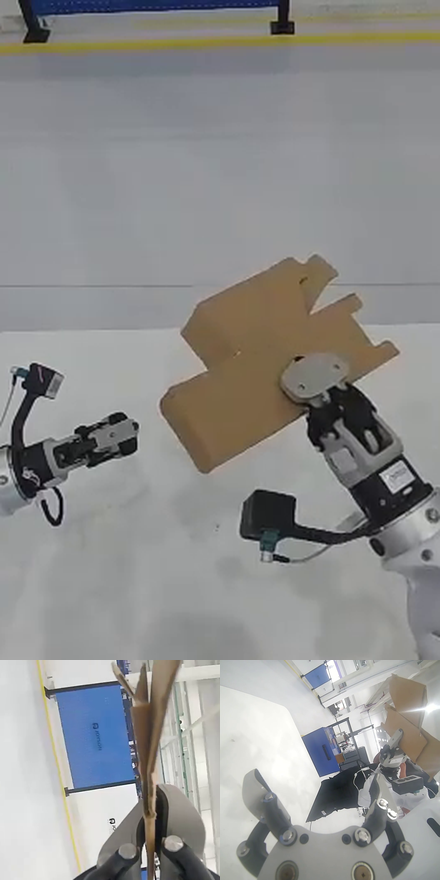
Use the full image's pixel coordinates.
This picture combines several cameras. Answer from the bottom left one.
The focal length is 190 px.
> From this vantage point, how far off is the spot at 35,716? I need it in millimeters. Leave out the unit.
2629
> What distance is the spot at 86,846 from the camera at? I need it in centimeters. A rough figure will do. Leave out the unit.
315
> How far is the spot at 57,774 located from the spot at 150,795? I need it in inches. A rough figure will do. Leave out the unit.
118
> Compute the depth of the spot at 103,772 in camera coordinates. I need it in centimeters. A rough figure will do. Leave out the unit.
313
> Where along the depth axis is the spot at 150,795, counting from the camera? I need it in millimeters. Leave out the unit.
87
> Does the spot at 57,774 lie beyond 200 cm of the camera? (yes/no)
Yes.
